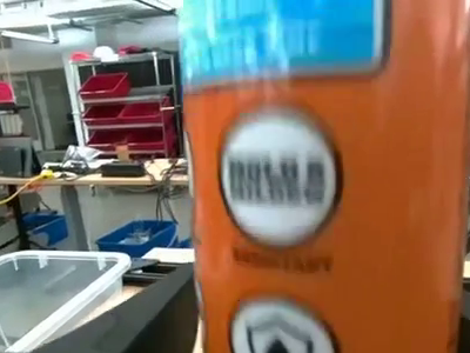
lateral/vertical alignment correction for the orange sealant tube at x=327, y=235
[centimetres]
0 centimeters to the right; 3 centimeters up
